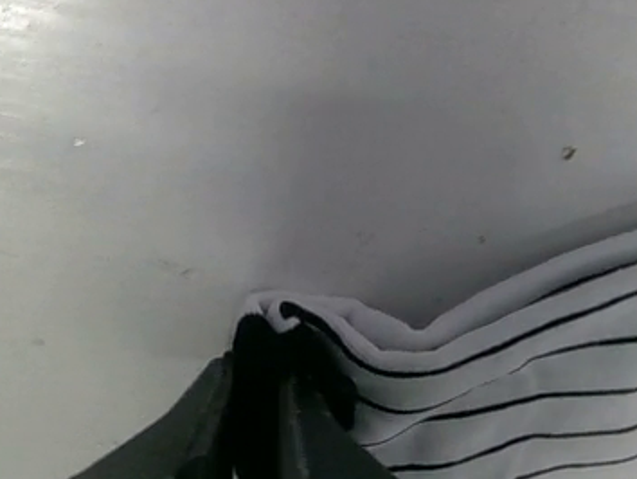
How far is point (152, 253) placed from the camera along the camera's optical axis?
13.5cm

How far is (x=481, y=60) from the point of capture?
0.396 feet

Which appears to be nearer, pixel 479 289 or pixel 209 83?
pixel 209 83

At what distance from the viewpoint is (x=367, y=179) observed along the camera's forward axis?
0.131 meters

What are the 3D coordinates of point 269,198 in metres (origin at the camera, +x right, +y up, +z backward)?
(-0.009, 0.007, -0.131)

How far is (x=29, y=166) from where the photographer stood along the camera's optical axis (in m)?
0.120

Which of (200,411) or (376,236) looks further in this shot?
(376,236)

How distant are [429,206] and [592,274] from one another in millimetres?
41

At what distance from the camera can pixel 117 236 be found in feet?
0.431

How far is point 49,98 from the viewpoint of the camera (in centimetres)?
11.4

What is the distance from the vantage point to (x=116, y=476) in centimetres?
8.2

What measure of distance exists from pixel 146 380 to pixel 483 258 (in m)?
0.078

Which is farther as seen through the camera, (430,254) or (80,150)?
(430,254)

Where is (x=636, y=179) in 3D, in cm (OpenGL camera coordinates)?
(6.1, 1.1, -14.0)

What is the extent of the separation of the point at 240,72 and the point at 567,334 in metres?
0.091

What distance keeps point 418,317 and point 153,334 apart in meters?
0.057

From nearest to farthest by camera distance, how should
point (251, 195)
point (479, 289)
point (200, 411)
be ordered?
1. point (200, 411)
2. point (251, 195)
3. point (479, 289)

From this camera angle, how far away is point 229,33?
112 mm

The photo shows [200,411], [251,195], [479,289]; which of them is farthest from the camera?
[479,289]

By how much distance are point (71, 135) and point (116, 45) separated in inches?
0.70

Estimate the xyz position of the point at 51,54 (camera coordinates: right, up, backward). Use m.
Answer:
(-0.042, 0.029, -0.110)

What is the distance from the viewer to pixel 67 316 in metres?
0.141

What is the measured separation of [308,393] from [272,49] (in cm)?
5.7
